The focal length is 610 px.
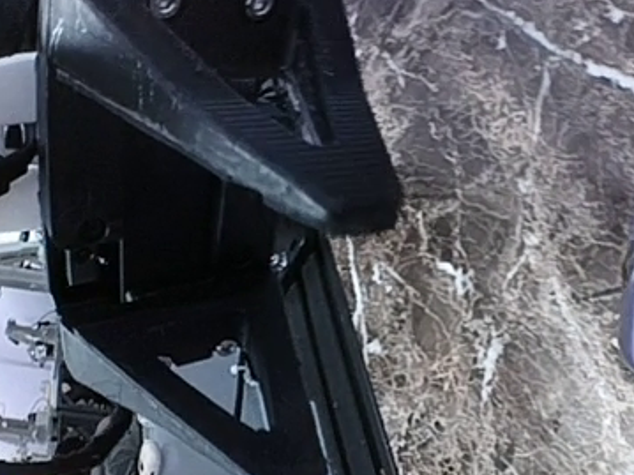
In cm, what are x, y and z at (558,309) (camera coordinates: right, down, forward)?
(9.0, 2.6, 21.2)

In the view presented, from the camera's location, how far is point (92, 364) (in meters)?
0.14

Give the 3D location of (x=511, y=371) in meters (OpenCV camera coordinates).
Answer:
(0.077, 0.053, 0.227)

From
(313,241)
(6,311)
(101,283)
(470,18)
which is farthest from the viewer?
(6,311)

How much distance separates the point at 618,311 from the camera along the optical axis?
187 millimetres

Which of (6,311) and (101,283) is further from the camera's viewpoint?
(6,311)

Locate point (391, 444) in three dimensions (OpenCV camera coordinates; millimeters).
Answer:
(36, 103, 288)

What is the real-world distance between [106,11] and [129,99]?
1.9 cm

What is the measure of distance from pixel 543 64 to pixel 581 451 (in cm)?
16.3

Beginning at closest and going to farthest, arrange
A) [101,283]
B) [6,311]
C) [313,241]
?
[101,283] → [313,241] → [6,311]

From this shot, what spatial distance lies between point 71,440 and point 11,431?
1.204 ft

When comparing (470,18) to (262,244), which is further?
(470,18)

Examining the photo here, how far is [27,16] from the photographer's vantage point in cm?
18.0

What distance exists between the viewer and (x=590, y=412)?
187mm

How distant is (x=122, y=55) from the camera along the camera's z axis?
10.2 cm

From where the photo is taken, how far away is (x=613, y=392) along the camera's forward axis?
0.18 metres

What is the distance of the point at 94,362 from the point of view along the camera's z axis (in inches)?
5.62

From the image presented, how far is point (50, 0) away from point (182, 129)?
0.158 feet

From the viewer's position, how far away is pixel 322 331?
380 millimetres

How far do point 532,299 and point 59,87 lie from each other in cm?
18.3

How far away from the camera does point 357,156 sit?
3.85 inches

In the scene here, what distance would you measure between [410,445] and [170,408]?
17.7cm

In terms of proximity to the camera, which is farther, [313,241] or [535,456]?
[313,241]
